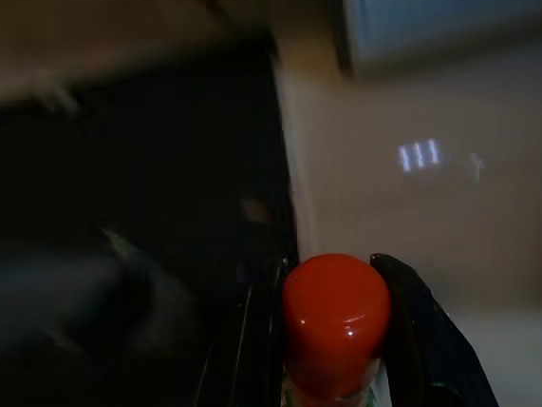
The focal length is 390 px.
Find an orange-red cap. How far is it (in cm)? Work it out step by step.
Position in the image: (336, 299)
Endpoints: (336, 254), (336, 396)
Size in the image = 396 − 254 = 142 px
True size ≈ 3.1 cm
Depth = focal length × true size ÷ size in the image = 390 × 3.1 ÷ 142 = 8.5 cm
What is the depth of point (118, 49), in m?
0.850
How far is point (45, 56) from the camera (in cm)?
87.1
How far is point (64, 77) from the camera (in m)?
0.858
